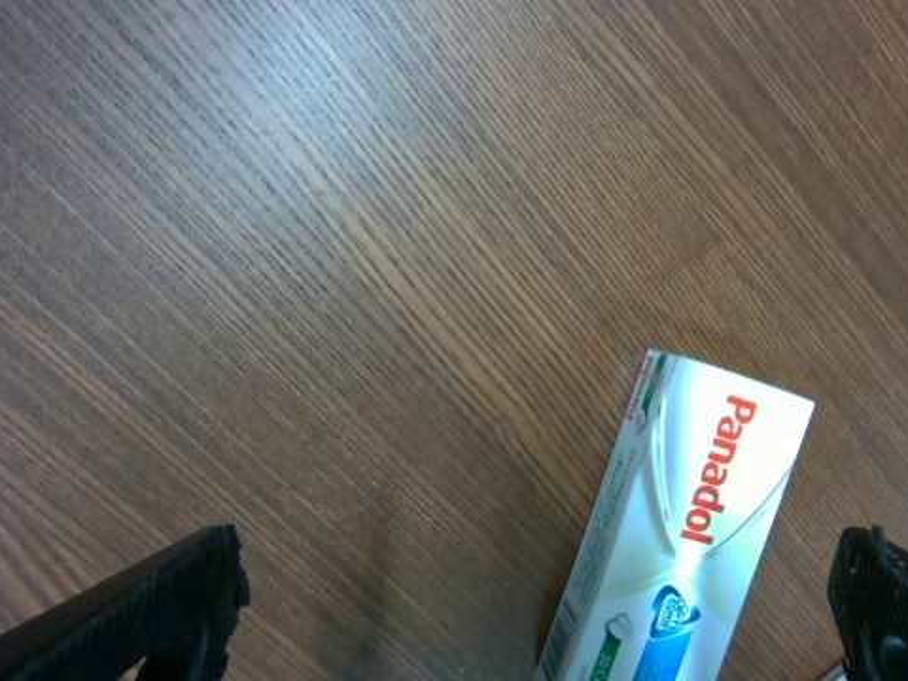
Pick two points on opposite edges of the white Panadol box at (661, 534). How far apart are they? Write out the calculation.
Actual size ≈ 5.5 cm
Endpoints: (593, 511), (756, 568)
Apparent size = √((756 − 593)² + (568 − 511)²) = 173 px
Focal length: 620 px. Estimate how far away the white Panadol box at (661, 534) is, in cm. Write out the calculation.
Distance from the camera = focal length × actual size / apparent size = 620 × 5.5 / 173 = 19.7 cm
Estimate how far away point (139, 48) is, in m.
0.175
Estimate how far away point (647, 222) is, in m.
0.206
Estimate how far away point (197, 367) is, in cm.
18.4
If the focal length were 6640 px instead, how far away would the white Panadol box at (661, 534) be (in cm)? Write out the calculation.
Distance from the camera = focal length × actual size / apparent size = 6640 × 5.5 / 173 = 211.1 cm
